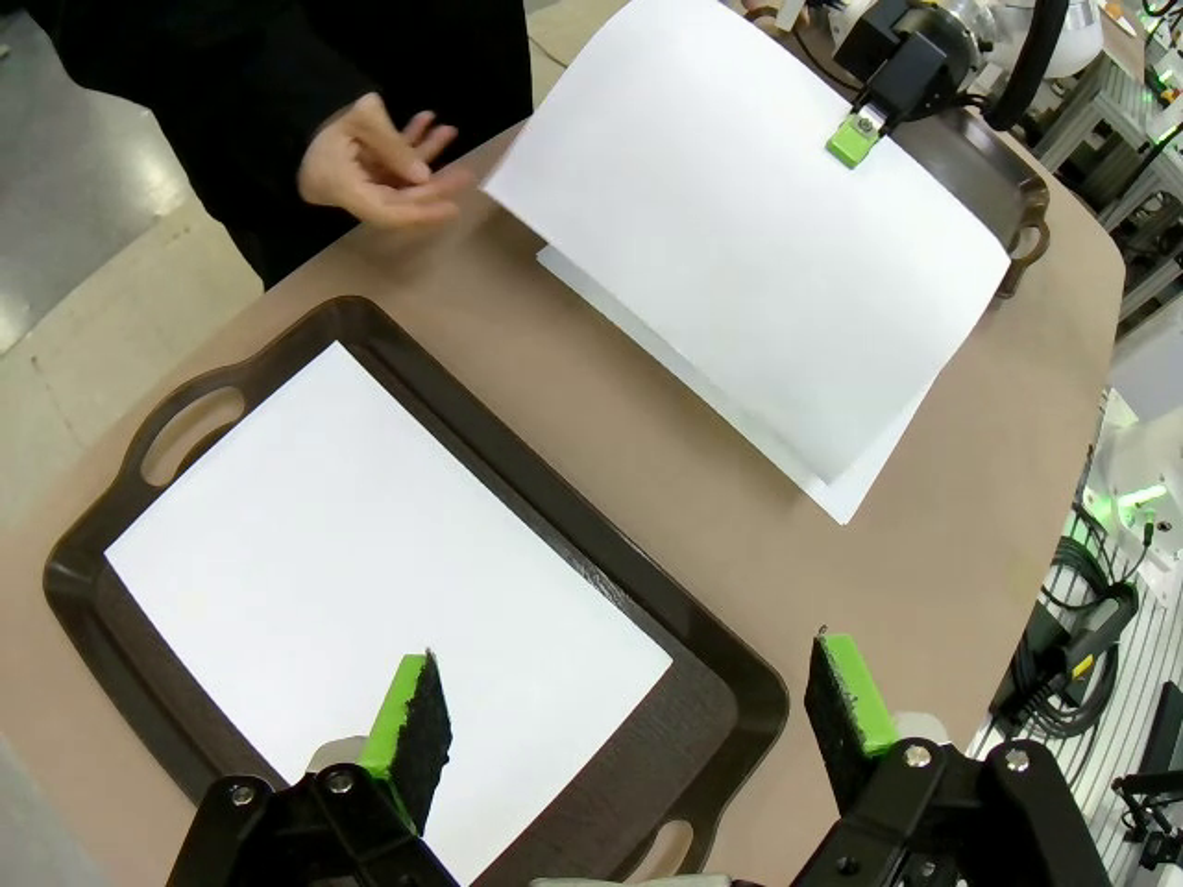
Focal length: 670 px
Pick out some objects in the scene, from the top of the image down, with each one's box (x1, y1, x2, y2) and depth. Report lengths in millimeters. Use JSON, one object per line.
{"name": "dark brown tray", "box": [782, 26, 1050, 299], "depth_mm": 652}
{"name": "dark brown tray", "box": [44, 298, 787, 887], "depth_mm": 373}

